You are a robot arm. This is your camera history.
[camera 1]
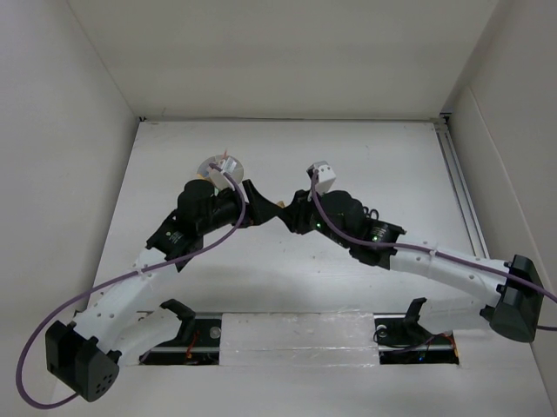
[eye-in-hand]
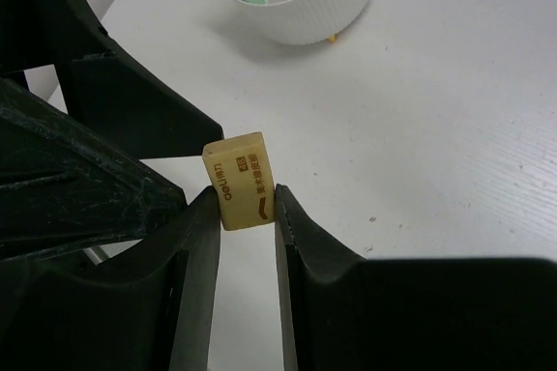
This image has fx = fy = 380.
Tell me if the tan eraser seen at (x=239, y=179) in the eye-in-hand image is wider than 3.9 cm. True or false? false
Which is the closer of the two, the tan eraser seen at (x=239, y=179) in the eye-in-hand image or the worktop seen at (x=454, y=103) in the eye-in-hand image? tan eraser
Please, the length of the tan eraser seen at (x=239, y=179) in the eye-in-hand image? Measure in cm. 3.4
